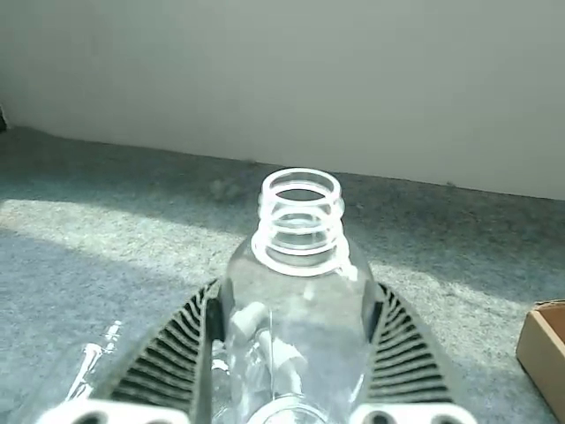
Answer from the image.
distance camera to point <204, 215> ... 0.421 metres
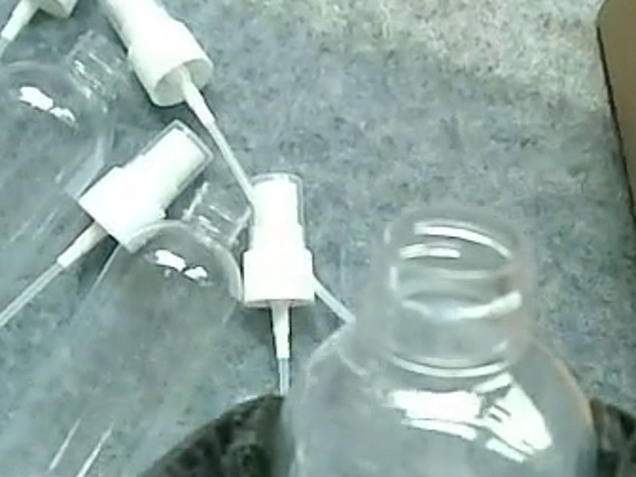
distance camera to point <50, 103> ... 0.265 metres
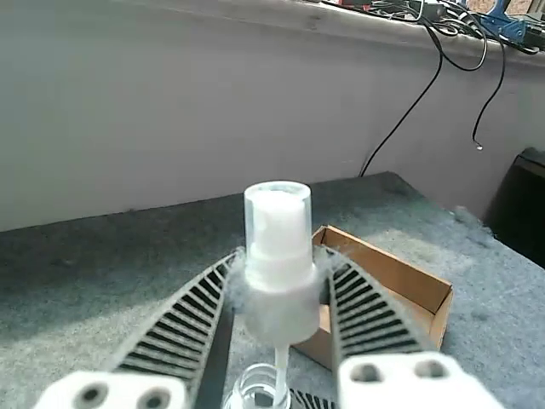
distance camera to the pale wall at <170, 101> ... 0.446 metres
